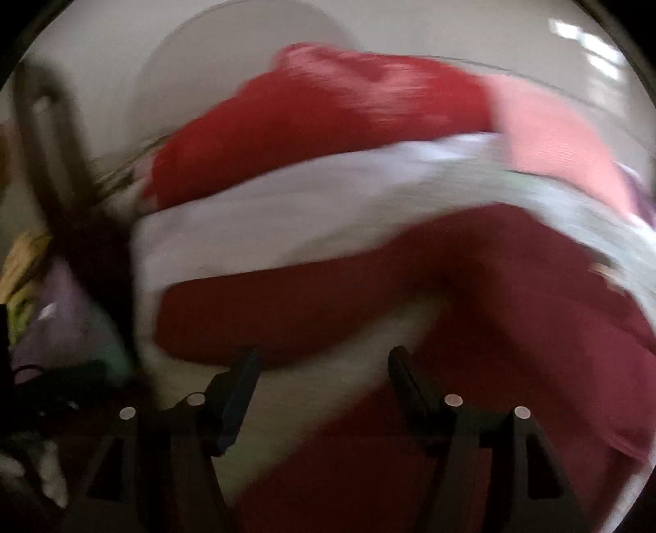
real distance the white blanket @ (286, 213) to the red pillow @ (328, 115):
21 centimetres.
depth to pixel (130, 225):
43 centimetres.
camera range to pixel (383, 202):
33 centimetres.
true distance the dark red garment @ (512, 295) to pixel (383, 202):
21 centimetres.
